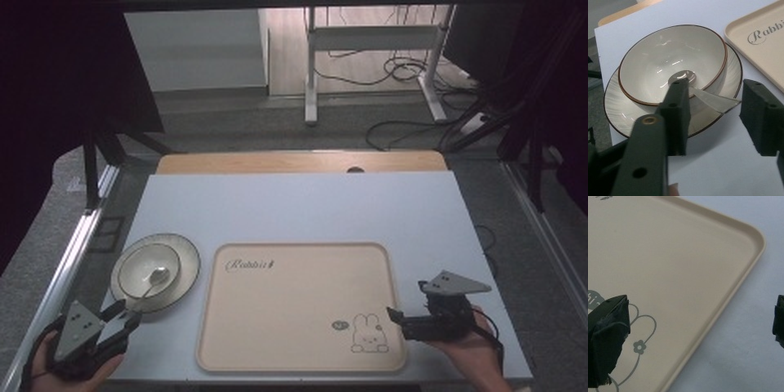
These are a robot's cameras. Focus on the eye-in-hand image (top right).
1. Tell me how far it is between the plate at (620, 112) and the bowl at (653, 61). Use a full sentence.
Measured point to point, the plate at (620, 112) and the bowl at (653, 61) are 7.6 cm apart.
2. Taking 30 cm as the threshold, is the point at (707, 31) beyond it from the camera? (yes/no)
no
3. Which is at a greater distance from the camera, the plate at (620, 112) or the point at (599, 43)? Use a full sentence.
Between the plate at (620, 112) and the point at (599, 43), the more distant from the lens is the point at (599, 43).
4. In this photo, does the point at (646, 93) lie less than 53 cm from the point the shot was taken from? (yes/no)
yes
5. What's the spatial distance between the point at (663, 23) and the point at (731, 166)? Use a full sentence.
The distance separating the point at (663, 23) and the point at (731, 166) is roughly 32.0 cm.
